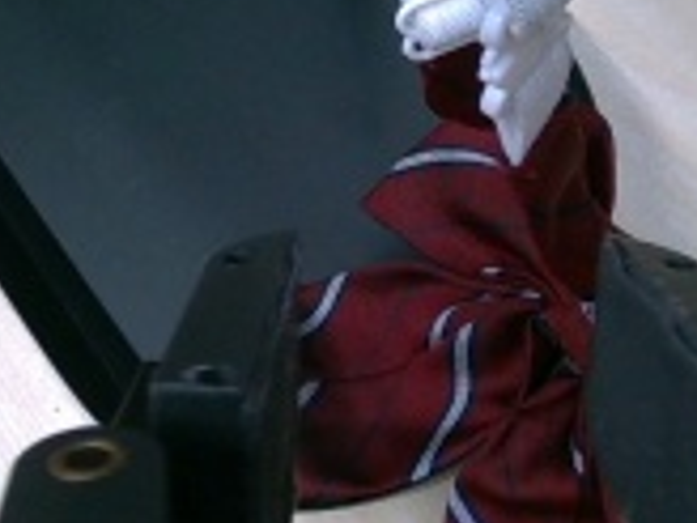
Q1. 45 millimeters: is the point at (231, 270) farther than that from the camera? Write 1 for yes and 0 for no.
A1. 1

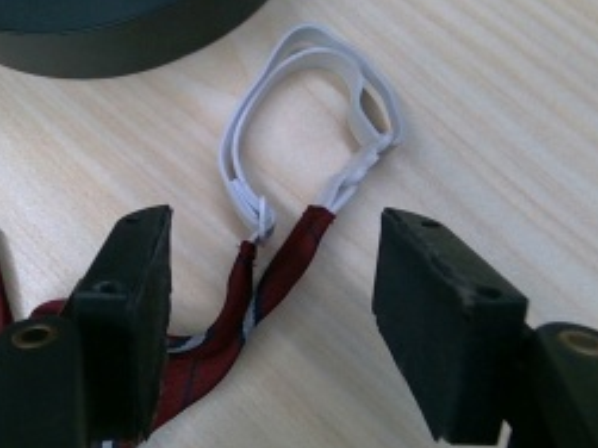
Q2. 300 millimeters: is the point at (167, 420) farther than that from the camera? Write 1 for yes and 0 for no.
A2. 0

